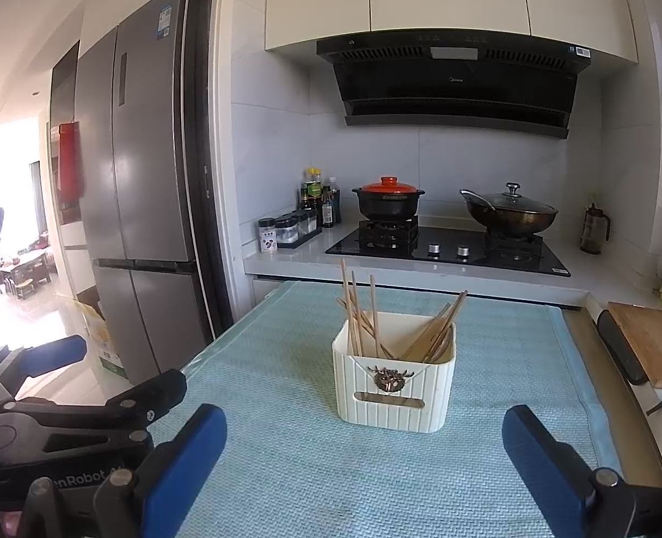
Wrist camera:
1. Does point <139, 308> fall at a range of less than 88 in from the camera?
Yes
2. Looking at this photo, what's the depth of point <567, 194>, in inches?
42.8 in
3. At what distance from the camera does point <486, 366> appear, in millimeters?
544 mm
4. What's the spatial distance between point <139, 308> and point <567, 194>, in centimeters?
186.4 cm
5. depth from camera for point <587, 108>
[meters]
0.940 m
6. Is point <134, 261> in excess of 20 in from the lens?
Yes
